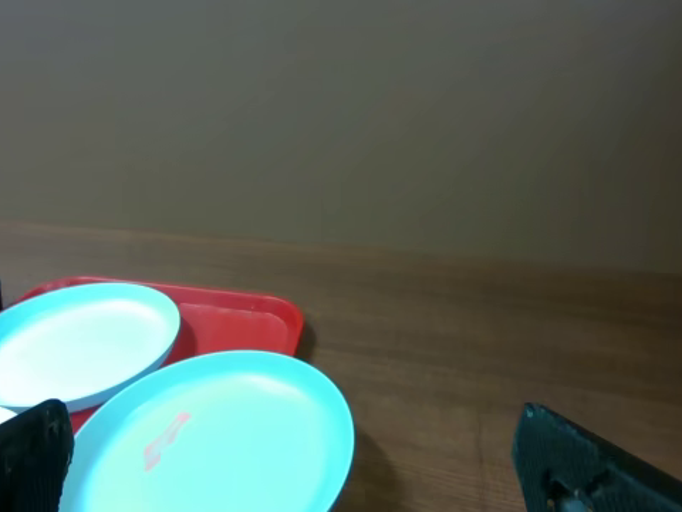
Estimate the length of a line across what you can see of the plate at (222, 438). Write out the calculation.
True span ≈ 18.1 cm
Opposite edges: (80, 431), (353, 431)
Apparent span = 353 − 80 = 273 px
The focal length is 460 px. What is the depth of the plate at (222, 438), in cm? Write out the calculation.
Distance = focal length × true span / apparent span = 460 × 18.1 / 273 = 30.5 cm
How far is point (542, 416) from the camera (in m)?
0.086
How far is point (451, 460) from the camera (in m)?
0.312
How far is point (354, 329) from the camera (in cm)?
45.5
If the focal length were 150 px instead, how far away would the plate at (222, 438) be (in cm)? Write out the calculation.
Distance = focal length × true span / apparent span = 150 × 18.1 / 273 = 9.9 cm
